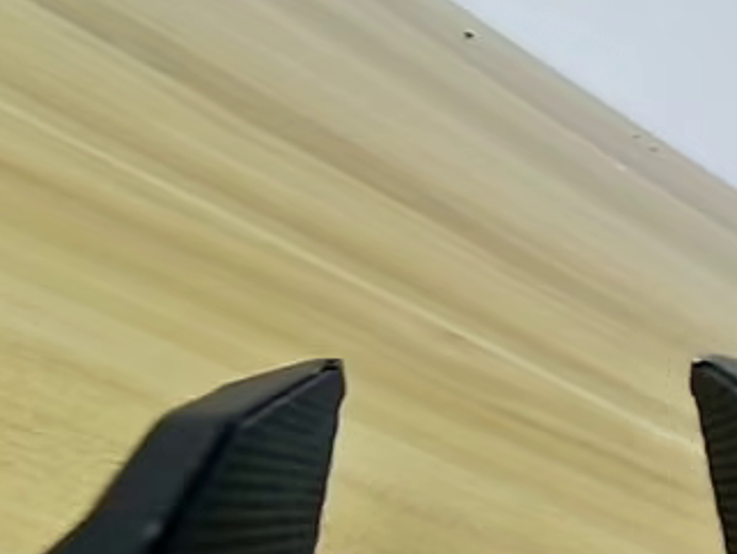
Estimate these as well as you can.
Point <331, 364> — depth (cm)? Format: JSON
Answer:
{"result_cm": 10.2}
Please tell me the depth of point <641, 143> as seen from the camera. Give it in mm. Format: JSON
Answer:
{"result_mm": 558}
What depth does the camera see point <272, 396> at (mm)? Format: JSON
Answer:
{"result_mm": 81}
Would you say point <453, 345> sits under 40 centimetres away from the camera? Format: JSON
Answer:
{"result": true}
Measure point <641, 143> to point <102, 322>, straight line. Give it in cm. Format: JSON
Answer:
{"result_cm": 49.8}
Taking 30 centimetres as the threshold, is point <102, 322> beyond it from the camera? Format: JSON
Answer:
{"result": false}
